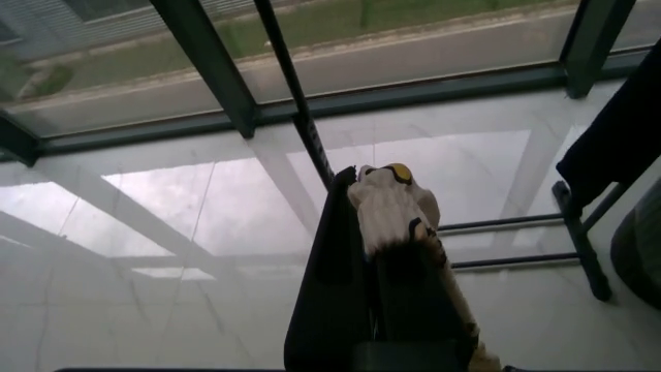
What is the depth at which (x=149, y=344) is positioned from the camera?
3.976 feet

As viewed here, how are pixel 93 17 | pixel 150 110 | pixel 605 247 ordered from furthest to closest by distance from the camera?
1. pixel 150 110
2. pixel 93 17
3. pixel 605 247

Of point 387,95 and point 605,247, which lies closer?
point 605,247

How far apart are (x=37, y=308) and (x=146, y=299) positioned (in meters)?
0.500

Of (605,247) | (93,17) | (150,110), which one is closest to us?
(605,247)

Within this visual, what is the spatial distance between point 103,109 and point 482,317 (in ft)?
6.779

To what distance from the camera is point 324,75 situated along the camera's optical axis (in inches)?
63.78

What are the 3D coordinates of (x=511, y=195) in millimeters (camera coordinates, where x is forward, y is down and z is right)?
(1276, 26, 695)

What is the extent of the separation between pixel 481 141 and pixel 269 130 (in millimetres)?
1001

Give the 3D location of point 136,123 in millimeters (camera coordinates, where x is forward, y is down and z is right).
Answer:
(1919, -376, -1096)

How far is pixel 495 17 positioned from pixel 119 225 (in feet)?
6.196

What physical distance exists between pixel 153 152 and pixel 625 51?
7.336 feet

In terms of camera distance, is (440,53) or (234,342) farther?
(440,53)

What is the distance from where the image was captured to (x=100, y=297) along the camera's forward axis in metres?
1.367

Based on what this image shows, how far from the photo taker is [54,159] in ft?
6.518

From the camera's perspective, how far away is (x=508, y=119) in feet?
4.789

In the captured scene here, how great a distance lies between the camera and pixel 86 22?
1406 millimetres

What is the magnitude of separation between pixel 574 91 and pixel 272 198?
1332 millimetres

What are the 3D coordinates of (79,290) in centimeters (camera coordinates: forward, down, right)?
(140.5, 42.7, -104.7)

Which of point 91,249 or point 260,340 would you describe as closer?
point 260,340

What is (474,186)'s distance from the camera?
4.361ft

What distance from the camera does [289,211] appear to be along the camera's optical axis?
4.699 ft

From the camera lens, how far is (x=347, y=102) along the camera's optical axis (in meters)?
1.654
